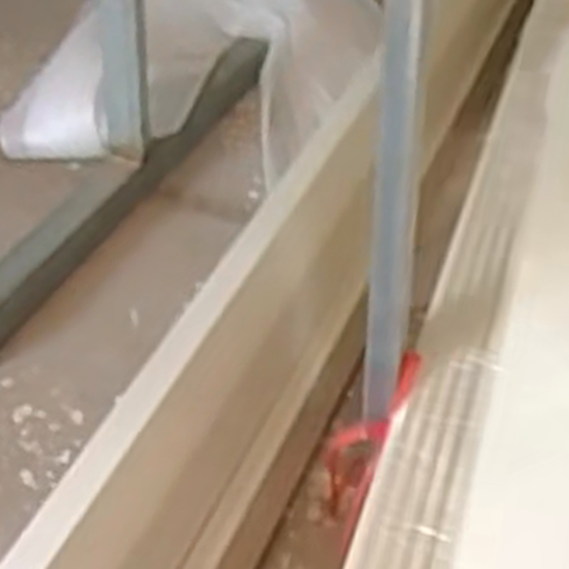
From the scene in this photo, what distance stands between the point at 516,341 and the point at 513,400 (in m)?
0.046

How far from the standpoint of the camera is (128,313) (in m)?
1.216

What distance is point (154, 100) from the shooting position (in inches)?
54.72

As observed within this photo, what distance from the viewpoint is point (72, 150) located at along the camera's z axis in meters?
1.443

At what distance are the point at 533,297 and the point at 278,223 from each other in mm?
496

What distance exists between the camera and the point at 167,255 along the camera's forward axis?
129.9cm

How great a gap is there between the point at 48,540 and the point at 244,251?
34.4 centimetres

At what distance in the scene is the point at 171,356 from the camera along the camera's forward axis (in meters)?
0.872

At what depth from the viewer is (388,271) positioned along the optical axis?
0.805 meters

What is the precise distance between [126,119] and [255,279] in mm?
466

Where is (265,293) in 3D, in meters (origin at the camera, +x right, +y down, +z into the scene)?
(-0.017, 0.008, 0.954)

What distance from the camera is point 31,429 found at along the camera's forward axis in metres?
1.078

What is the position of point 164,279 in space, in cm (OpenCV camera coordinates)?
(-13.6, -0.6, 126.5)

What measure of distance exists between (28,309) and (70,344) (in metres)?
0.068

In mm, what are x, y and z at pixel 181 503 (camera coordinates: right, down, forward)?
(-76, 162, 825)

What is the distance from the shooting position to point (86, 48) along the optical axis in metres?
1.432

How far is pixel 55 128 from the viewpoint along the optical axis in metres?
1.432
